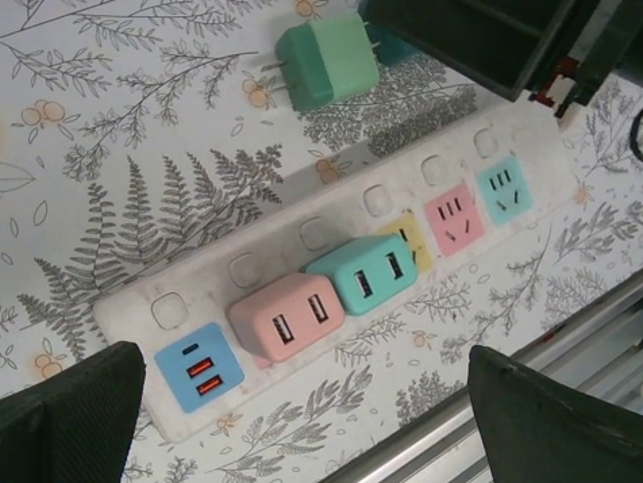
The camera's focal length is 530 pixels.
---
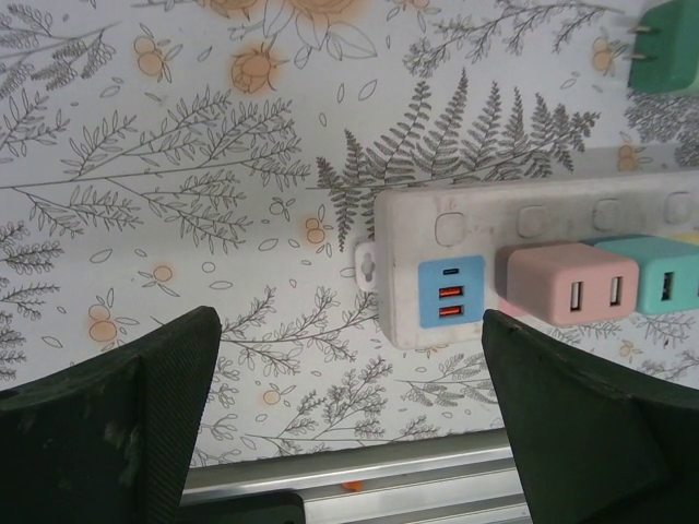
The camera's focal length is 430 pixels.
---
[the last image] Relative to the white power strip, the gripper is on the left.
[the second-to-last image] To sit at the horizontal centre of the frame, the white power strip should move right.
